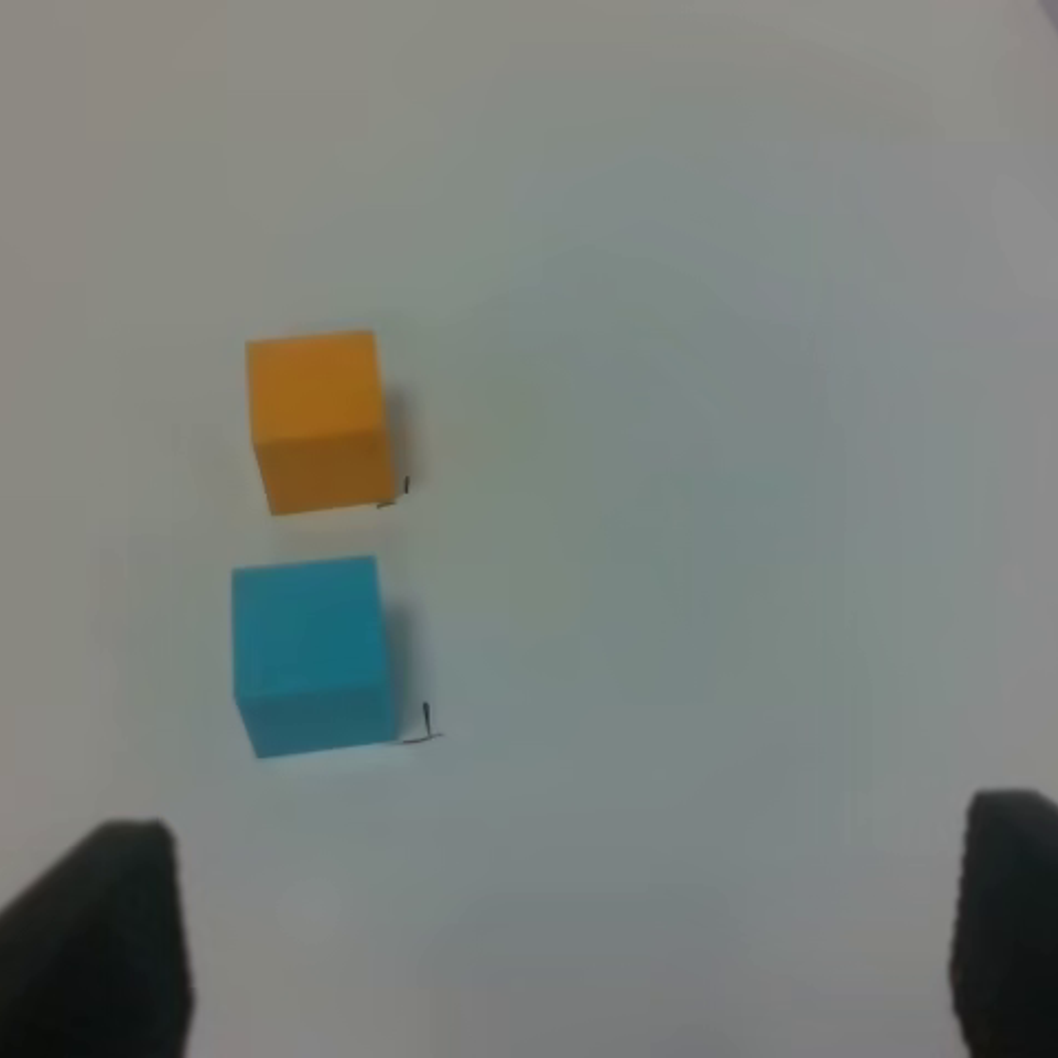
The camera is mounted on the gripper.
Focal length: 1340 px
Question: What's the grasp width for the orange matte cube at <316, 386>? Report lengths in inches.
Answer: 1.5 inches.

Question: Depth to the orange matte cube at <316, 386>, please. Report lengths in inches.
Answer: 16.1 inches.

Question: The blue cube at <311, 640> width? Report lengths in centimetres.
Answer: 4.0 centimetres.

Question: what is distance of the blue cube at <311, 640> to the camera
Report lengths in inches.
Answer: 14.2 inches.

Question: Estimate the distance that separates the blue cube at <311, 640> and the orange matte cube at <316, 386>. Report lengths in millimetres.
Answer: 88 millimetres.

